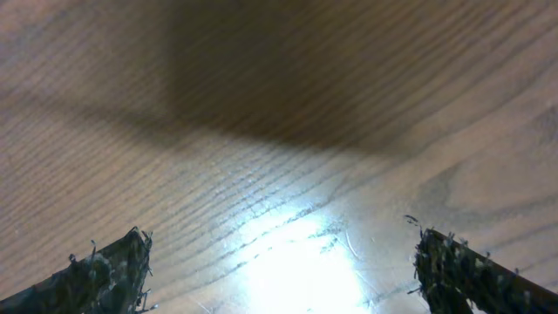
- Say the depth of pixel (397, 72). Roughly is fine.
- about 15 cm
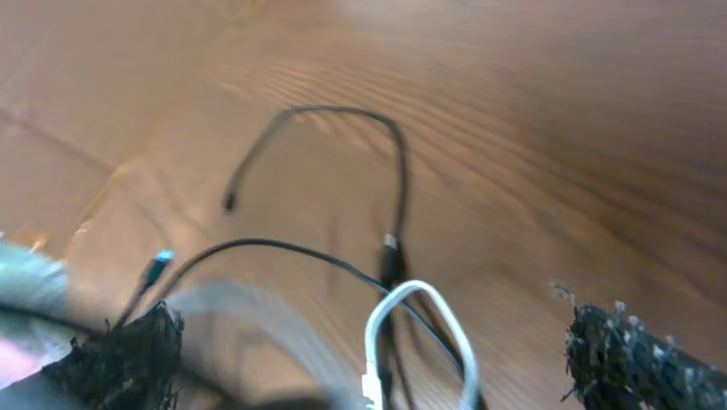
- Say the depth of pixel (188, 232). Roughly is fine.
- about 52 cm
